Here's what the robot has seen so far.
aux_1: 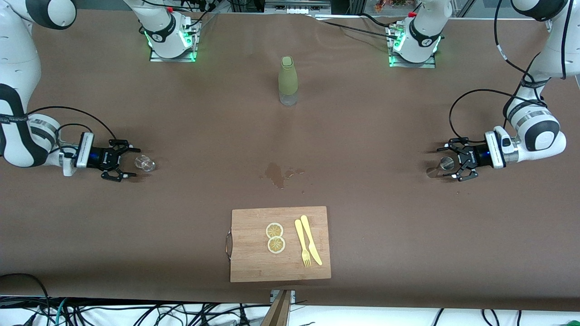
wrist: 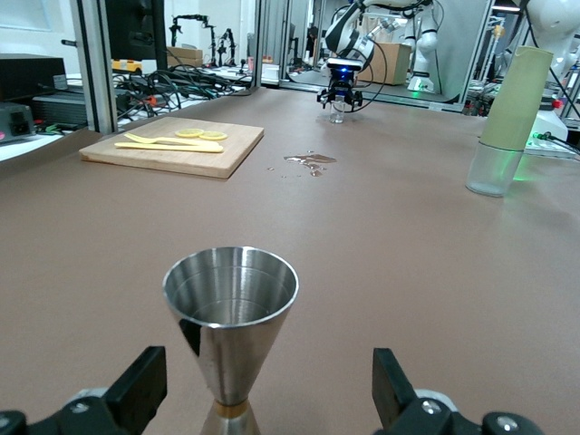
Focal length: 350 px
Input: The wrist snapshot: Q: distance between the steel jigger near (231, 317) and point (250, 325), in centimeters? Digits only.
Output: 4.2
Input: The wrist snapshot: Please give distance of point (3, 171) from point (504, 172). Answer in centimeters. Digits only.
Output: 76.2
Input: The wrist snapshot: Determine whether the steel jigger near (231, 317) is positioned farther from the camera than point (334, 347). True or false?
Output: False.
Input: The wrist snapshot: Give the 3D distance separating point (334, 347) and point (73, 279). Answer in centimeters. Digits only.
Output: 22.4
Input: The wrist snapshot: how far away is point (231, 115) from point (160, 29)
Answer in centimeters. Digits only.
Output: 55.1
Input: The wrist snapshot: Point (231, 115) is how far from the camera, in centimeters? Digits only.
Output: 101.7
